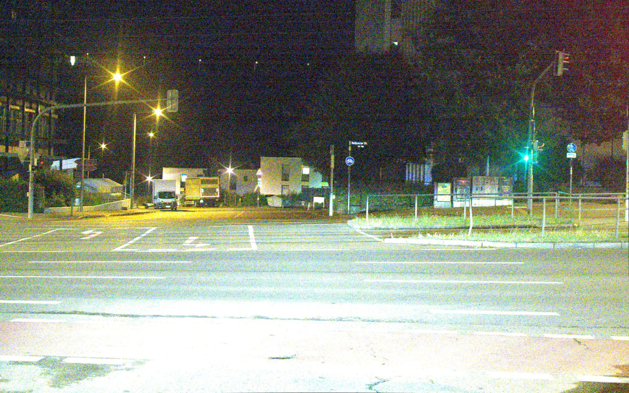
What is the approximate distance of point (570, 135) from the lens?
51476 millimetres

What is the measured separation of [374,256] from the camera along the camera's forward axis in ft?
71.7

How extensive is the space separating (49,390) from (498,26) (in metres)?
47.0

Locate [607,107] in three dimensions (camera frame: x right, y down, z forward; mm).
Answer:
(14181, -4062, 53933)

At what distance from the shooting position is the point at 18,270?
1854 centimetres

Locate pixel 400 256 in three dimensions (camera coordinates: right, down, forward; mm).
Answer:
(1684, 1218, 21525)

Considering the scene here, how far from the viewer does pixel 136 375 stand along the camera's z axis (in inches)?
348

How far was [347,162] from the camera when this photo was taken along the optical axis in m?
60.6

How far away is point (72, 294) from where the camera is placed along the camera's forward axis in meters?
14.8

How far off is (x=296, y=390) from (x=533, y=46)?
45.0 metres

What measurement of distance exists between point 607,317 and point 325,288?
4282 mm

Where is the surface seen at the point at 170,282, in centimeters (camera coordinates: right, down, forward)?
(-210, 132, 1658)

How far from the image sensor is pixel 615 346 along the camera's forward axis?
11.1 m

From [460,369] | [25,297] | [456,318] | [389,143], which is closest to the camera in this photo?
[460,369]

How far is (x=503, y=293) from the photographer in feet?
51.5

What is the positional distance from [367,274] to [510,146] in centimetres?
3438

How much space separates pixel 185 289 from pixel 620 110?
42.0 metres

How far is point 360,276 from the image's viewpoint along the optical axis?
698 inches

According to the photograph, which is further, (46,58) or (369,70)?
(46,58)

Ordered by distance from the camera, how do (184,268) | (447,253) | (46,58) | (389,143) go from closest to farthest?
(184,268) → (447,253) → (389,143) → (46,58)

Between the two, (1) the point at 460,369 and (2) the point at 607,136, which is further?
(2) the point at 607,136

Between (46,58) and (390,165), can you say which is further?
(46,58)

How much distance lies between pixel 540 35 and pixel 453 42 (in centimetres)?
796
